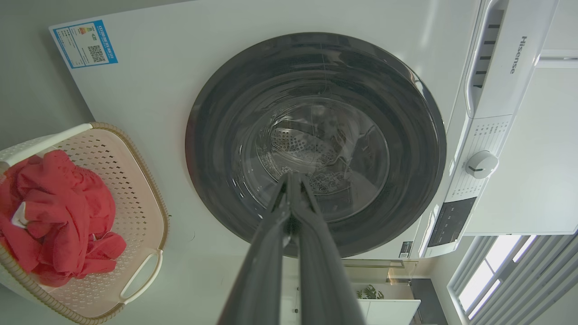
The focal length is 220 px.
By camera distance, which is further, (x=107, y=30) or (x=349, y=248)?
(x=349, y=248)

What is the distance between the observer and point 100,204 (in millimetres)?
403

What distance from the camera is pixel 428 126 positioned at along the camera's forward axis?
0.351m

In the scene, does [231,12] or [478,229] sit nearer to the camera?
[231,12]

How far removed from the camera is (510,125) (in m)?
0.394

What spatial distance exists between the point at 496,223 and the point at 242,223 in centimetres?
63.3

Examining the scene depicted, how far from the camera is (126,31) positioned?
1.175ft

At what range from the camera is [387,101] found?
0.350 meters

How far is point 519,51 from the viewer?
0.328 m

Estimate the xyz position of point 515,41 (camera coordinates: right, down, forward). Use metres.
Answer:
(0.353, -0.207, 0.321)

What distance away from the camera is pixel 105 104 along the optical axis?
16.87 inches

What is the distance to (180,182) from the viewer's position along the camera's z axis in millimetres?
510

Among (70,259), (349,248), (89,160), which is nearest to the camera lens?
(70,259)

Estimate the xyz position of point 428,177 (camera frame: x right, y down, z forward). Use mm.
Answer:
(248, 8, 391)

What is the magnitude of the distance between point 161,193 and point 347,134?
0.457 meters

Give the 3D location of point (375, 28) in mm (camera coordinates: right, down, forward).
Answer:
(129, -218, 324)

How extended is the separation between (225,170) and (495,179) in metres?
0.586

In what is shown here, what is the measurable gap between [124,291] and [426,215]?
0.645 metres

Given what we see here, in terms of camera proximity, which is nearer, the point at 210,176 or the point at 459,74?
the point at 459,74

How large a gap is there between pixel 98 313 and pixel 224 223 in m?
0.269

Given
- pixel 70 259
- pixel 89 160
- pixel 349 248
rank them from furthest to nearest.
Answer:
1. pixel 349 248
2. pixel 89 160
3. pixel 70 259

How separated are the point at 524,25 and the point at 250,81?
0.433m

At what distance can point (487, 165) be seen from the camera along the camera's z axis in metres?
0.420
